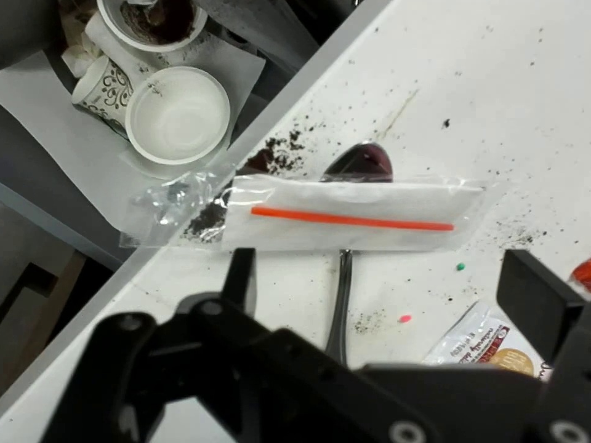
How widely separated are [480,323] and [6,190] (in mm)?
527

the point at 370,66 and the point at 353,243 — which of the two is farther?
the point at 353,243

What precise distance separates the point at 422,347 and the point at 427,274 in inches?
2.39

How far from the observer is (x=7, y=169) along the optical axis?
53.4 centimetres

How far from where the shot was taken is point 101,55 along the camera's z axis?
69.0 centimetres

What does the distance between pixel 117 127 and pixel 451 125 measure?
0.60m

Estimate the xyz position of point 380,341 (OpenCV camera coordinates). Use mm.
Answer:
(57, 80, 301)

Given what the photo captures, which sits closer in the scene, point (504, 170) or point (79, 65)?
point (504, 170)

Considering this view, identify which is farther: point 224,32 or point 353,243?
point 224,32

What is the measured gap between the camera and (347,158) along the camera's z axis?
21.0 centimetres

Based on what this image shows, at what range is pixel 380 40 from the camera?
0.21 m

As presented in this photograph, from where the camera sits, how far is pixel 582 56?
0.746ft

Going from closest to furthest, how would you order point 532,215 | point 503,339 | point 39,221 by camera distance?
point 532,215 → point 503,339 → point 39,221

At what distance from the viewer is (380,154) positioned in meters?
0.21

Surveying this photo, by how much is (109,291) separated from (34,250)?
3.405 feet

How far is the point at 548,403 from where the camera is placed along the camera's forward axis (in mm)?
75

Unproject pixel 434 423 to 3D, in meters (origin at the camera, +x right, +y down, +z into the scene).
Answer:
(0.024, 0.035, 0.079)

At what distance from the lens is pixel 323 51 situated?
9.11 inches

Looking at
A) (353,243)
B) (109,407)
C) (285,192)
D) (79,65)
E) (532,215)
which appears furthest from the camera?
(79,65)

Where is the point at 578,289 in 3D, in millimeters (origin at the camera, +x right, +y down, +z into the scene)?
(190, 46, 305)

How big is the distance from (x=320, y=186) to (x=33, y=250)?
116.8 cm

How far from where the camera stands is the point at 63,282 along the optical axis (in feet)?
1.77

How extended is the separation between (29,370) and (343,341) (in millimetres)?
213
